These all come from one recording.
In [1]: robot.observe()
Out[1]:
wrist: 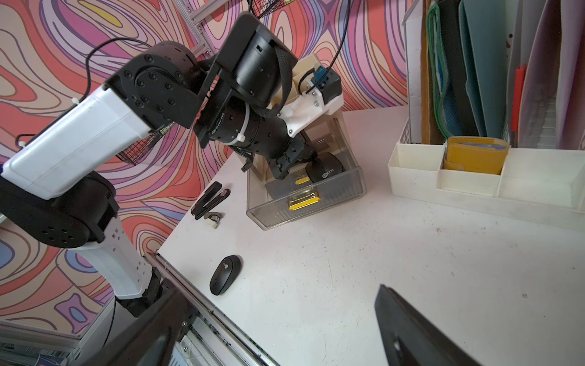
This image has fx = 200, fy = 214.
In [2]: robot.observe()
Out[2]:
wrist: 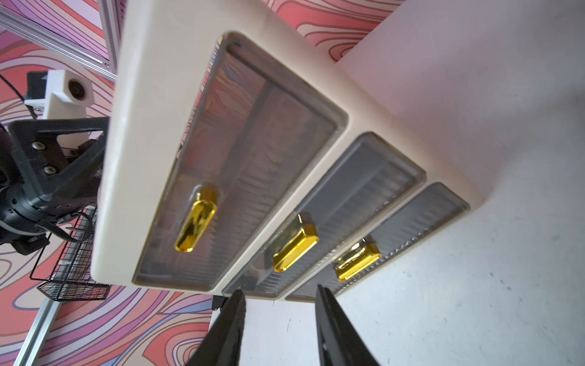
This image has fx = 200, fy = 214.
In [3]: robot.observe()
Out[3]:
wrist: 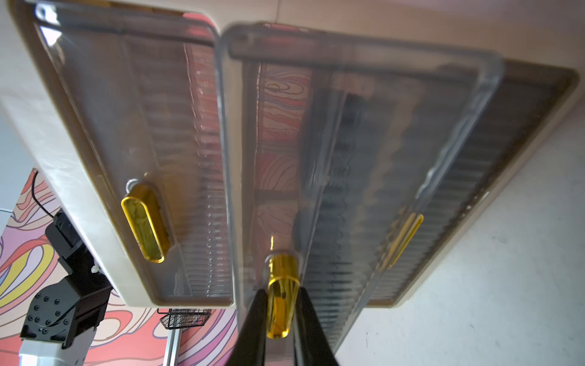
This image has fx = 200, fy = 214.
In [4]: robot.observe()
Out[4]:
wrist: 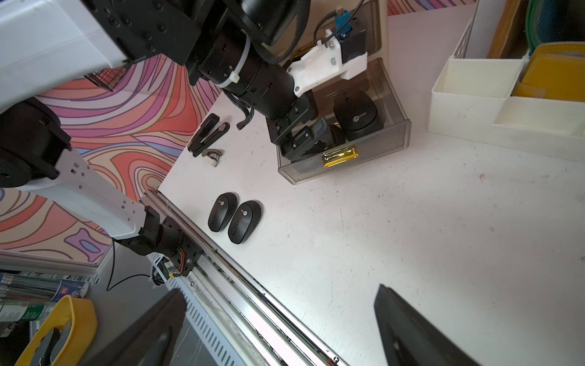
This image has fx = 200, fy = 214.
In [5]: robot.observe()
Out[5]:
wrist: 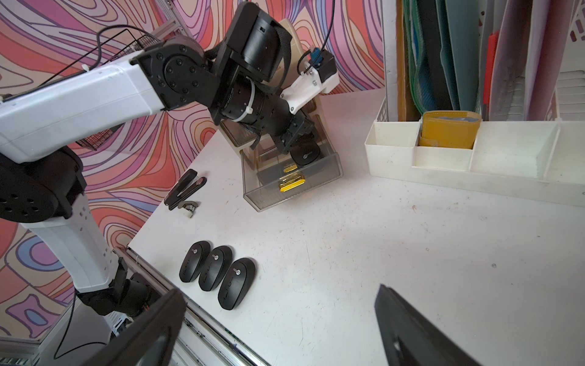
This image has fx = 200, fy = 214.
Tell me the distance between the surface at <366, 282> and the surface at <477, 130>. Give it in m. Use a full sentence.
The actual distance between the surface at <366, 282> and the surface at <477, 130> is close to 0.293 m.

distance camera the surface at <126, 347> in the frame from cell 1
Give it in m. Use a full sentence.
The distance between the lens and the surface at <126, 347> in the frame from cell 1 is 0.064 m.

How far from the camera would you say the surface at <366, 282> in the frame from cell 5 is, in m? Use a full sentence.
Looking through the camera, the surface at <366, 282> in the frame from cell 5 is about 0.352 m away.

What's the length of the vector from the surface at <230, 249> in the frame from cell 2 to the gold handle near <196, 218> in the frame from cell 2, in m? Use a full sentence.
The distance separating the surface at <230, 249> in the frame from cell 2 and the gold handle near <196, 218> in the frame from cell 2 is roughly 0.044 m.

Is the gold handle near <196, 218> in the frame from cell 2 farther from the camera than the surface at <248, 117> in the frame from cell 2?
yes

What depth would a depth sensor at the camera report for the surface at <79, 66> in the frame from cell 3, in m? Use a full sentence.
The surface at <79, 66> in the frame from cell 3 lies at roughly 0.071 m from the camera.

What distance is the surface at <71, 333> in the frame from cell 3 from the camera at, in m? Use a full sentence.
Judging by eye, the surface at <71, 333> in the frame from cell 3 is 0.271 m from the camera.

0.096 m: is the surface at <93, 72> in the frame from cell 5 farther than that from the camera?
yes

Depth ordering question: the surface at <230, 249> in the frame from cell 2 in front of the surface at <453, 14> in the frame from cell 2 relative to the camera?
yes

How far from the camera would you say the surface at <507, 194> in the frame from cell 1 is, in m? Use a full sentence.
The z-distance from the camera to the surface at <507, 194> in the frame from cell 1 is 0.354 m.

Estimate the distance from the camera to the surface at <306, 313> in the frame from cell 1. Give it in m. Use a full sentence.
The camera is separated from the surface at <306, 313> in the frame from cell 1 by 0.401 m.

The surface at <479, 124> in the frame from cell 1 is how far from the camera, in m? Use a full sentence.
The camera is separated from the surface at <479, 124> in the frame from cell 1 by 0.335 m.

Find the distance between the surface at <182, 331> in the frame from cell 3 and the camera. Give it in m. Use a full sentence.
In camera coordinates, the surface at <182, 331> in the frame from cell 3 has a depth of 0.596 m.

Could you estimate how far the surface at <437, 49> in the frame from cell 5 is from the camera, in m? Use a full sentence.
The surface at <437, 49> in the frame from cell 5 has a depth from the camera of 0.309 m.

